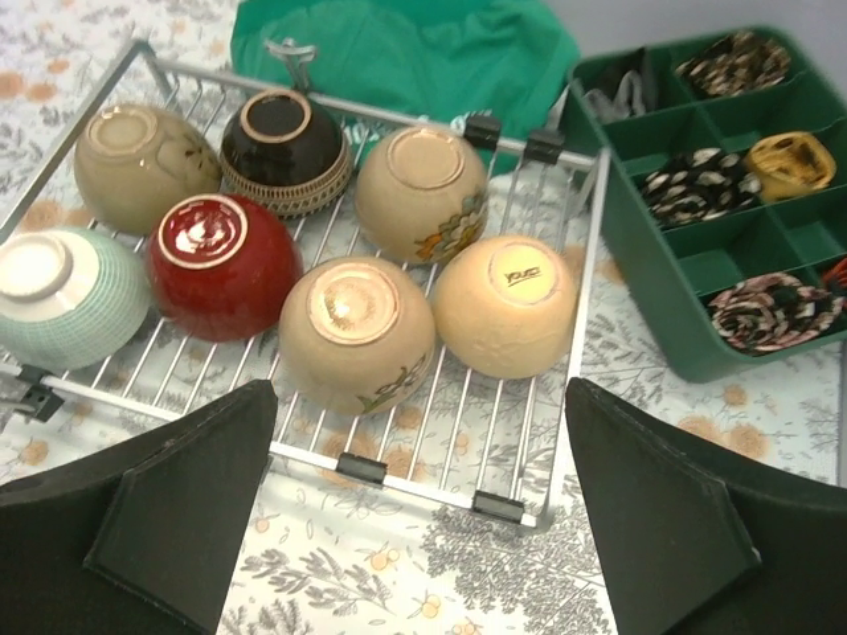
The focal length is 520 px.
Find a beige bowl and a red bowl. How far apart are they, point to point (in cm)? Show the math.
Beige bowl: at (507, 291), depth ≈ 34.2 cm
Red bowl: at (225, 263), depth ≈ 34.2 cm
Difference across the image ≈ 18.7 cm
Depth difference = 34.2 - 34.2 = 0.0 cm
Total distance = √(difference across the image² + depth difference²) = √(18.7² + 0.0²) = 18.7 cm
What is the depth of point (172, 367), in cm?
41.8
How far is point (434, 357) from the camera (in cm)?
43.3
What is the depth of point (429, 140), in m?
0.390
